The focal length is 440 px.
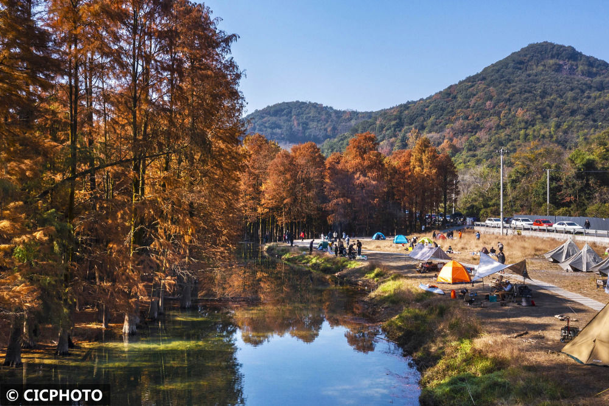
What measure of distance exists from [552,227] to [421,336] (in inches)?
1900

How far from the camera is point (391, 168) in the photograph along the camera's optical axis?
7775 centimetres

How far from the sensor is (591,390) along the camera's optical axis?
466 inches

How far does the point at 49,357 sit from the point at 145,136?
980 centimetres

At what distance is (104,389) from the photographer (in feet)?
49.6

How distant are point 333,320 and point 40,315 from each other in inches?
630

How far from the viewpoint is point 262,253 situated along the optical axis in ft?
206

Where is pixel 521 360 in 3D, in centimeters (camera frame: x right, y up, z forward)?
(712, -515, 1427)

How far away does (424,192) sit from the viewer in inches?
3063

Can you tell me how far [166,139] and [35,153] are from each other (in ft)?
21.4

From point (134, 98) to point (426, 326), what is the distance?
681 inches

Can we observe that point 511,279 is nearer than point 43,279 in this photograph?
No

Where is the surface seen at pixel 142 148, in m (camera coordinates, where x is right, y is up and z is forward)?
(-6.94, 2.35, 18.67)

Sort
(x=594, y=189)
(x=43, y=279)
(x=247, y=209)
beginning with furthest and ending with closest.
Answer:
(x=594, y=189) > (x=247, y=209) > (x=43, y=279)

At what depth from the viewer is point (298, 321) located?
26094 mm

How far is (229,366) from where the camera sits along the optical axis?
18.2 metres

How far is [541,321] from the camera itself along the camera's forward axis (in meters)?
19.3

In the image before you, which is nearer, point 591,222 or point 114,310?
point 114,310

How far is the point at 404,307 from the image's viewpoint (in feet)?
84.3

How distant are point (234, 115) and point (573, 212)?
2725 inches

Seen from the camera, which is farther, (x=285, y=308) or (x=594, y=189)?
(x=594, y=189)

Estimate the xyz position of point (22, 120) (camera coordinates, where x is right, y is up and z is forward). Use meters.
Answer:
(-9.09, 2.65, 14.05)

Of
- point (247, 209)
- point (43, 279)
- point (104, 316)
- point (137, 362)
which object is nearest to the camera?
point (43, 279)
